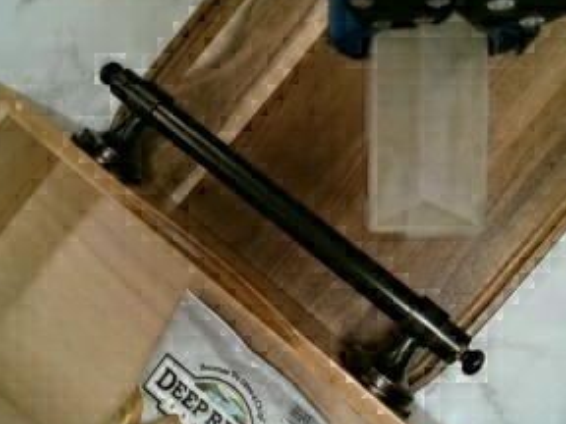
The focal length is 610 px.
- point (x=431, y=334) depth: 14 in
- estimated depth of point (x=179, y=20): 20 in
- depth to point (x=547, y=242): 16 in
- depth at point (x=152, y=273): 18 in
